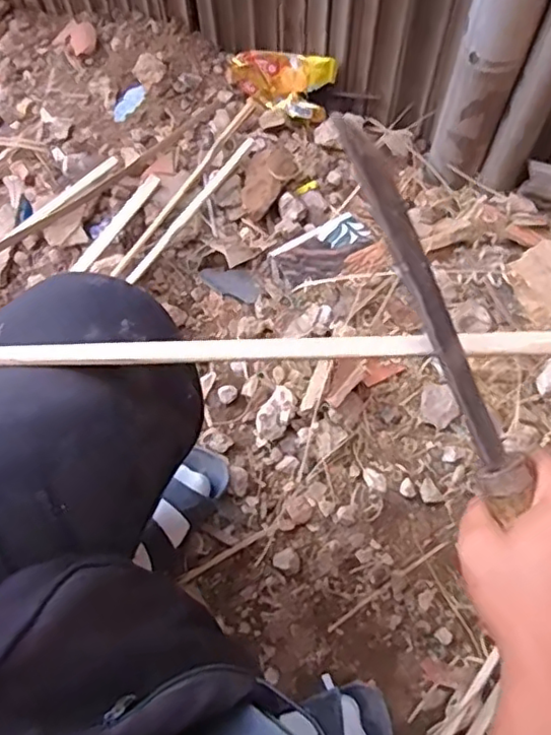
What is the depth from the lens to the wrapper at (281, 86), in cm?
92.4
